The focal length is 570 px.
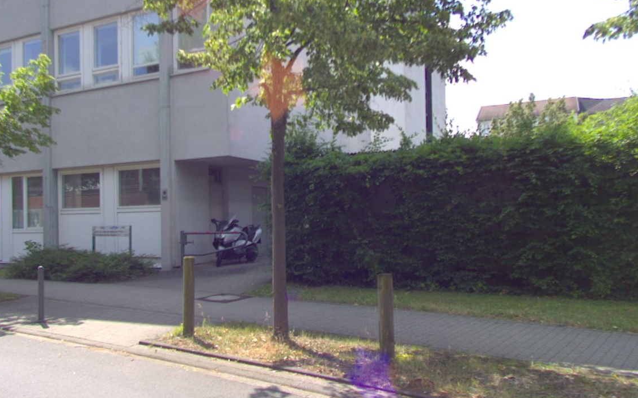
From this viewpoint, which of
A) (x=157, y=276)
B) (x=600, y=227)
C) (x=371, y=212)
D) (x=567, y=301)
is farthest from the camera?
(x=157, y=276)

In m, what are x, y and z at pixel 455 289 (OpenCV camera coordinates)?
(2.42, 1.58, 10.46)

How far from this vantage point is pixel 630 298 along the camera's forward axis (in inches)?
371

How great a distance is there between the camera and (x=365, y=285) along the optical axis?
11.1 m

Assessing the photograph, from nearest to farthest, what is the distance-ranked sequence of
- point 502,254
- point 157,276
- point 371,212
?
point 502,254, point 371,212, point 157,276

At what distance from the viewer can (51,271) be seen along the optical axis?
13.3 m

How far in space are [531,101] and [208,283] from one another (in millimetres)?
53085

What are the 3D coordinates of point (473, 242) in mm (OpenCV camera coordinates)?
(2671, 736, 10263)

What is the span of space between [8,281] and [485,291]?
36.5 feet

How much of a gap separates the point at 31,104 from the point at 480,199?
28.8ft

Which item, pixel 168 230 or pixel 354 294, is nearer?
pixel 354 294

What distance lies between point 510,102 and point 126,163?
49.5 meters

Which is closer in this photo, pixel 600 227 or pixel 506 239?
pixel 600 227

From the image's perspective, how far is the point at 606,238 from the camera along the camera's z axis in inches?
384

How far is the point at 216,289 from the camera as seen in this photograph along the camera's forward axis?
35.7ft

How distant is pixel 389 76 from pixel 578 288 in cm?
490

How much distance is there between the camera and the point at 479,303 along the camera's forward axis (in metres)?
8.57

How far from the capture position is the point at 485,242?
1027 centimetres

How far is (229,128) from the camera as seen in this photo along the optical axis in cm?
1446

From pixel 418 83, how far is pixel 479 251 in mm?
3472

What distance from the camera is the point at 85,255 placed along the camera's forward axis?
13.9m

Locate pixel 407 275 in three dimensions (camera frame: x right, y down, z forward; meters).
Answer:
(1.69, 1.46, 11.28)

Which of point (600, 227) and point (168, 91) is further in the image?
point (168, 91)
